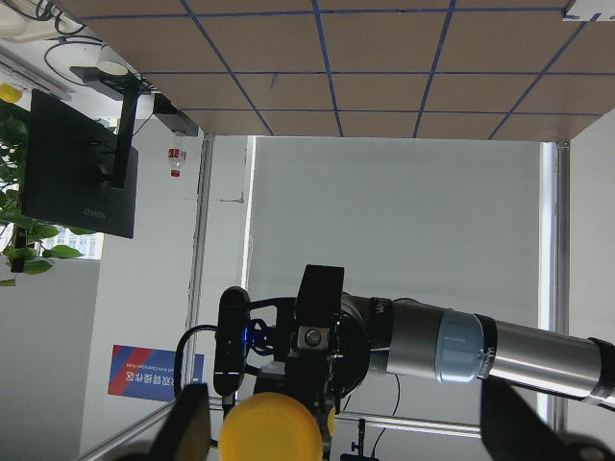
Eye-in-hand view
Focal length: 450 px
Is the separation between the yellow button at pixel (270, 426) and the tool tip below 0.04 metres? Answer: yes
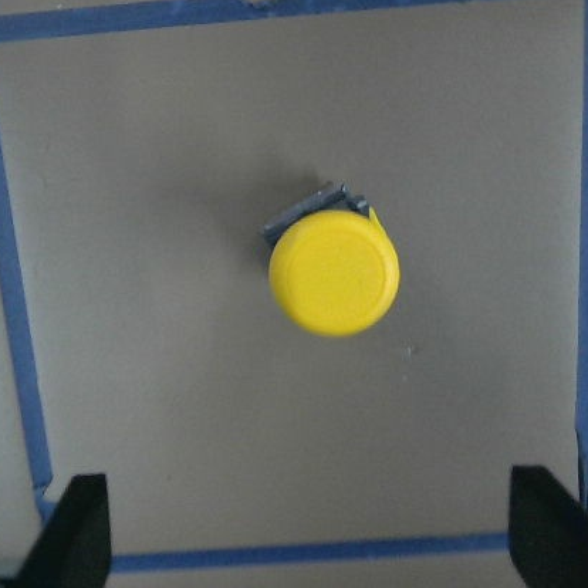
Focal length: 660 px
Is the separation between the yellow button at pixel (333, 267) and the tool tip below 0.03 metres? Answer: no
